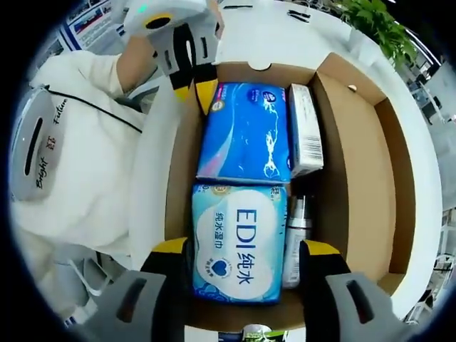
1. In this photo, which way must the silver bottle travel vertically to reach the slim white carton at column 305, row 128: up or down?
up
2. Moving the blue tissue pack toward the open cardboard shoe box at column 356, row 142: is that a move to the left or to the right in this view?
right
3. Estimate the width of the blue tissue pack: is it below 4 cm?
no
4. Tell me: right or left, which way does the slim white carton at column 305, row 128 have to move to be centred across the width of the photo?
left
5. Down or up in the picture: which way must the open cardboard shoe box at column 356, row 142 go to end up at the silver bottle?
down
